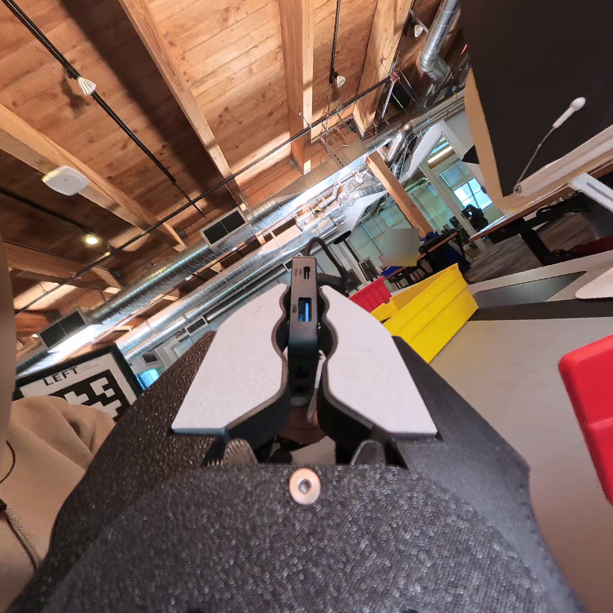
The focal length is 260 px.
What's the distance to the spot at pixel (235,117) from the camera position? (in inches) Tell me briefly. Somewhere near 123.0 inches.
What's the distance to the spot at pixel (517,94) from the camera position? (in inches) Tell me briefly. Somewhere near 12.9 inches.
What's the distance to the spot at pixel (58,34) from the camera position? (in inches) Tell me briefly. Somewhere near 68.6 inches.
What's the distance to the spot at pixel (382,35) from the camera position? (in inches) Tell me briefly. Somewhere near 121.1 inches.
What's the distance to the spot at pixel (133,604) from the camera position? (in inches) Tell me briefly. Somewhere near 1.4 inches.
What's the distance to the spot at pixel (609,546) from the camera position? (in inches) Tell me briefly. Somewhere near 4.9 inches.
